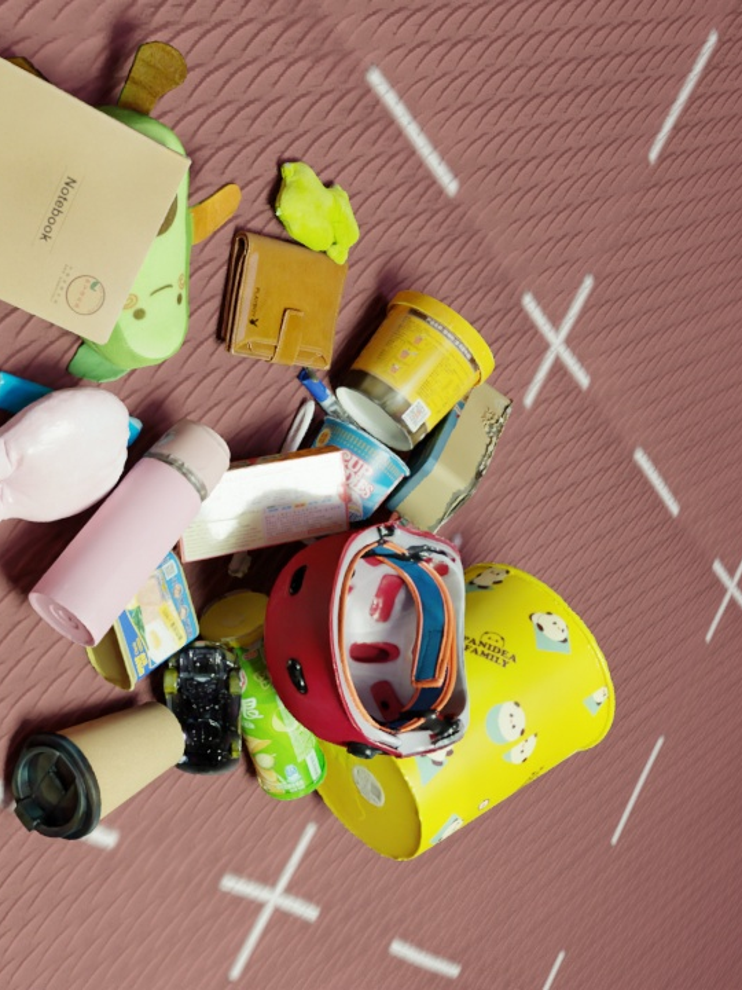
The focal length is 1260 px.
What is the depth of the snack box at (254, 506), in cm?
110.9
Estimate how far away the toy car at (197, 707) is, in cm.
114.0
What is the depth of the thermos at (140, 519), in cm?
100.9
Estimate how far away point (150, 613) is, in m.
1.04
